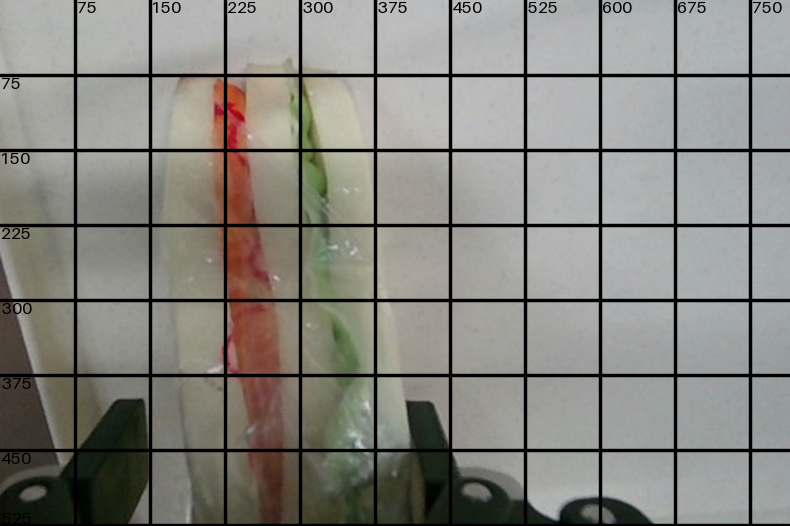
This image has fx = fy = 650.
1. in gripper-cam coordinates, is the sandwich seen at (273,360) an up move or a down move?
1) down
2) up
2
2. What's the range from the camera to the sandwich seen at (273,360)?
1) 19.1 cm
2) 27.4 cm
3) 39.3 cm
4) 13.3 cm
4
